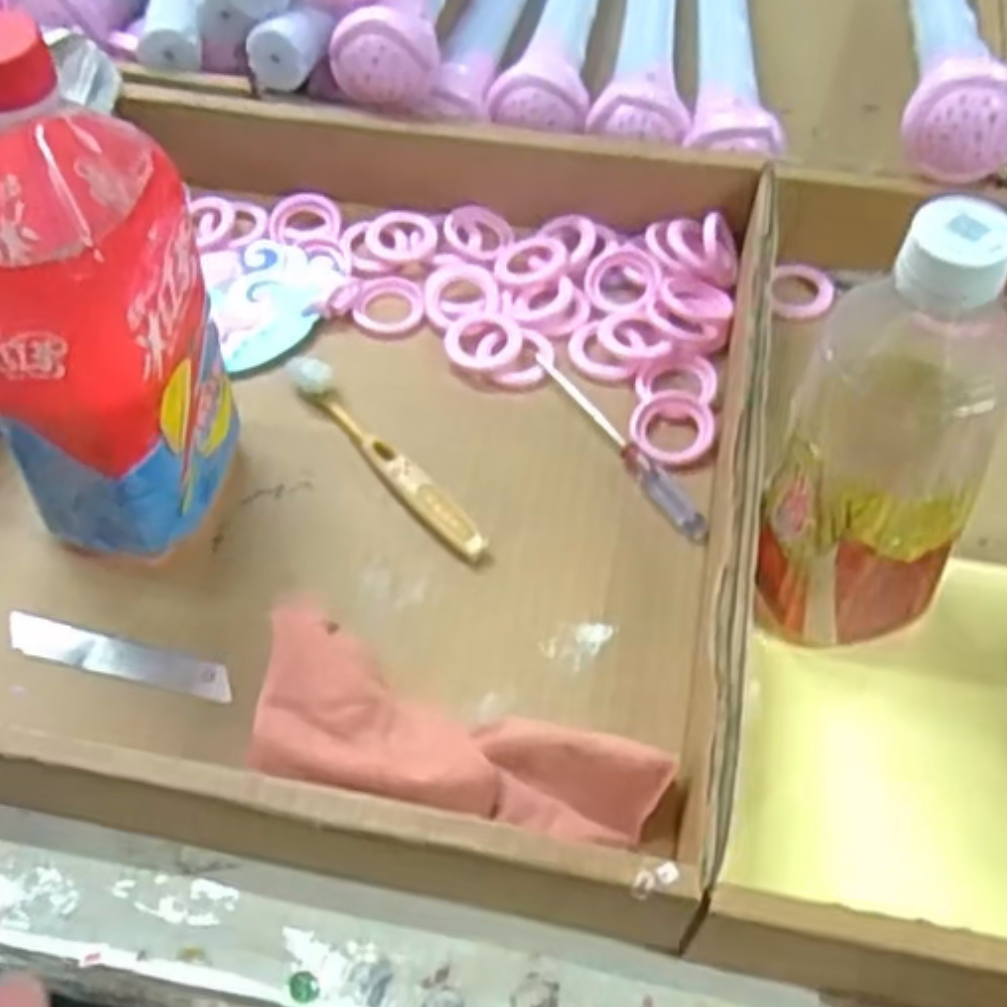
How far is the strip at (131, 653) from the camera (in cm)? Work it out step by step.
Edge pixels: (8, 630), (230, 687)
Actual span parallel to the image plane ~ 9.4 cm
Span in the image = sqrt((230 - 8)**2 + (687 - 630)**2) = 229 px
Focal length ~ 1190 px
Depth = focal length * actual span / span in the image = 1190 * 9.4 / 229 = 48.8 cm
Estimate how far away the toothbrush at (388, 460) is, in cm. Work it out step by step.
Edge pixels: (292, 359), (485, 562)
Actual span parallel to the image plane ~ 12.7 cm
Span in the image = sqrt((485 - 292)**2 + (562 - 359)**2) = 280 px
Depth = focal length * actual span / span in the image = 1190 * 12.7 / 280 = 54.0 cm
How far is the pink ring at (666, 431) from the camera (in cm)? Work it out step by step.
Edge pixels: (627, 431), (716, 430)
Actual span parallel to the image plane ~ 4.1 cm
Span in the image = sqrt((716 - 627)**2 + (431 - 430)**2) = 89 px
Depth = focal length * actual span / span in the image = 1190 * 4.1 / 89 = 54.8 cm
